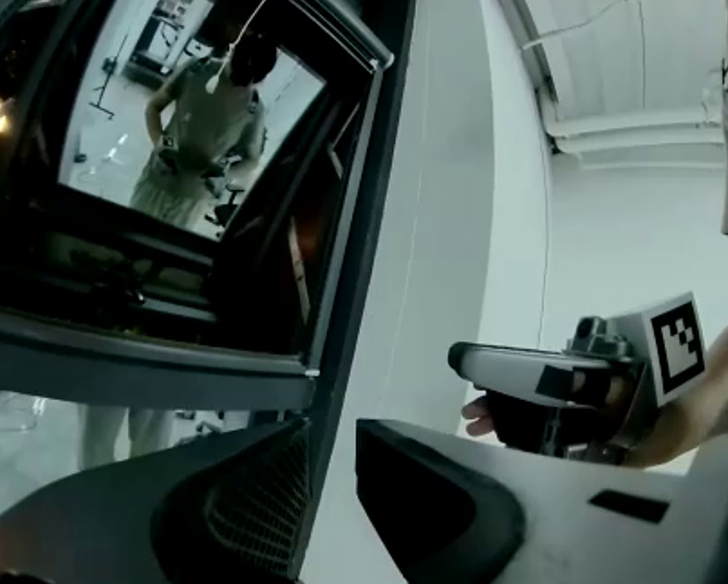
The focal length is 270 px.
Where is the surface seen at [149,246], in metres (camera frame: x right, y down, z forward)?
(-0.711, -0.151, 0.742)

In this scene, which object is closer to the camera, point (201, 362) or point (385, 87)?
point (201, 362)

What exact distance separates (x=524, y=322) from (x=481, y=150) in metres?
0.46

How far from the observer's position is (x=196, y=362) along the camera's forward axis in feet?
1.14

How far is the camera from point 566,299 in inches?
61.09

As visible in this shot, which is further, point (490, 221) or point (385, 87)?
point (385, 87)

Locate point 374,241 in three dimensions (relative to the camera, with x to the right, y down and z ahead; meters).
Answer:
(0.023, -0.104, 0.557)

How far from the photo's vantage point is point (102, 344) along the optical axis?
25.2cm

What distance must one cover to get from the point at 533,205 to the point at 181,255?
3.805 ft

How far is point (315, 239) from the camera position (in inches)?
24.36

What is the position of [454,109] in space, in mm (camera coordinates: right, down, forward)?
(203, -391, 519)

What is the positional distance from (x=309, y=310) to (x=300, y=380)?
5.60 inches

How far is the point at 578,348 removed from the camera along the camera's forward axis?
0.660ft

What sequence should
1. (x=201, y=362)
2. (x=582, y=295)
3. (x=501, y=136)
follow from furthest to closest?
(x=582, y=295) > (x=501, y=136) > (x=201, y=362)

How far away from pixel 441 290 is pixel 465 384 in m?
0.16

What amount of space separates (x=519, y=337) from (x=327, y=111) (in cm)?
79.5

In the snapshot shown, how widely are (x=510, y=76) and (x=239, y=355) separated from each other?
0.99m

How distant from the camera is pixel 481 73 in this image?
48.8 cm

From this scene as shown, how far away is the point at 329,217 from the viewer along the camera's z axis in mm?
583

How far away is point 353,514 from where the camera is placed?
448 mm

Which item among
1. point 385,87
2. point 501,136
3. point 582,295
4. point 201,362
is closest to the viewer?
point 201,362

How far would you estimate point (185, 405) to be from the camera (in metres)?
0.34

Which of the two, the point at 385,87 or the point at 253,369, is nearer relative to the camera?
the point at 253,369
